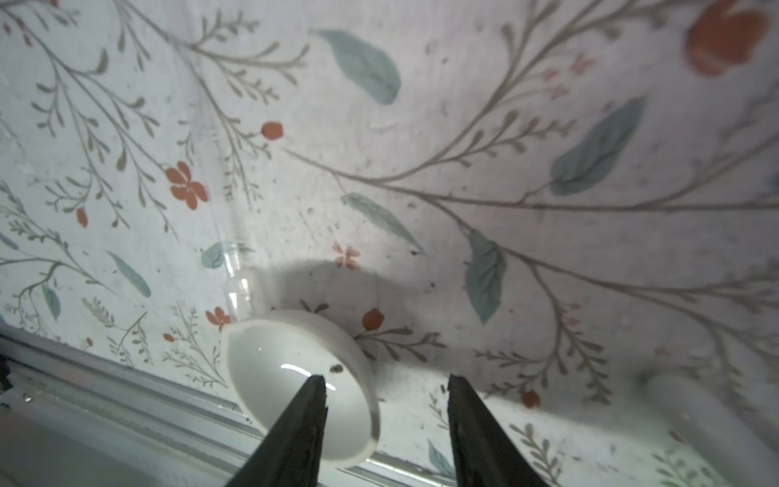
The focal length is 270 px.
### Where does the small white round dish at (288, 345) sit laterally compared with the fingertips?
3.8 cm to the left

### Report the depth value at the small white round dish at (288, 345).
About 11.0 cm

